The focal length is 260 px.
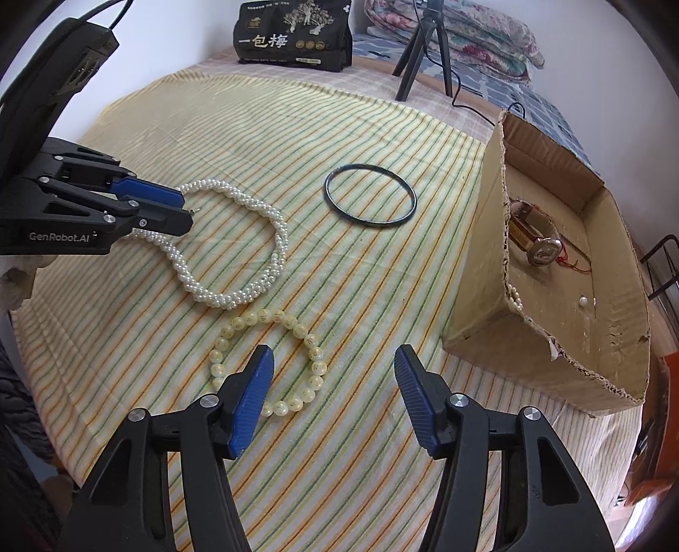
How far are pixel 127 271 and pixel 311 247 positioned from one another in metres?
0.136

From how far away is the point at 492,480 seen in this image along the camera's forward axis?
0.321ft

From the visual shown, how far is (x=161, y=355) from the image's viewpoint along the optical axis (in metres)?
0.123

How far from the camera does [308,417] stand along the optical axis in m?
0.116

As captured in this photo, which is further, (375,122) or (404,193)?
(375,122)

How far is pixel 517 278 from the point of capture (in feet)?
0.503

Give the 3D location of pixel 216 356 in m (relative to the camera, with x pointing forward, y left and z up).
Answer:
(0.124, 0.062, -0.039)

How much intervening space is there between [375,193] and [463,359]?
0.426 feet

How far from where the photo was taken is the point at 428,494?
0.097 meters

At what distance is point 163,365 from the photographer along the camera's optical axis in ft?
0.395

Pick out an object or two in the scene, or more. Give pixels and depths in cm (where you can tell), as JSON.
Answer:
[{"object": "watch", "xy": [537, 238], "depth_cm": 14.8}, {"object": "bangle", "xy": [370, 198]}, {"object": "box", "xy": [475, 272], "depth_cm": 12.9}, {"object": "bead bracelet", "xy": [316, 353]}]

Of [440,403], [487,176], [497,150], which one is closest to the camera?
[440,403]

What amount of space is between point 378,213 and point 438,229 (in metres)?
0.045

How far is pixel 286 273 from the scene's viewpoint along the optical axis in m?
0.152

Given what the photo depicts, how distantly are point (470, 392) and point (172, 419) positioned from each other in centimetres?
14.4

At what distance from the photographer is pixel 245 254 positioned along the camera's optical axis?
156 mm

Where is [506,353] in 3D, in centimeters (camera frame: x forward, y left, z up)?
(10.4, -8.4, -3.5)
